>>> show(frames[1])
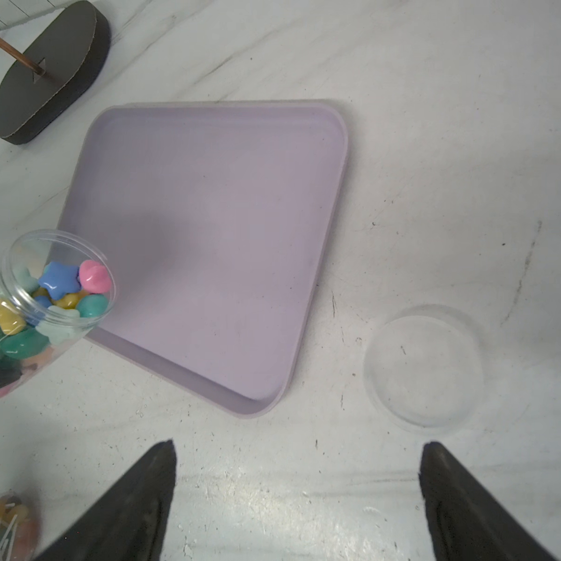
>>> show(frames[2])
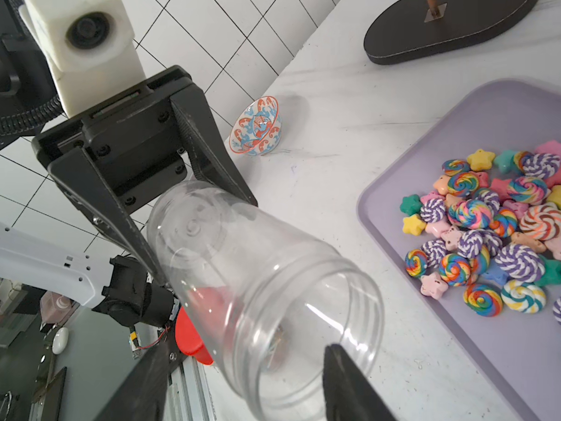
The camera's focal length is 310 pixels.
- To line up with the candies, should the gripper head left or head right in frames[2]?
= right
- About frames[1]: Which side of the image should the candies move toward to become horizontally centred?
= right
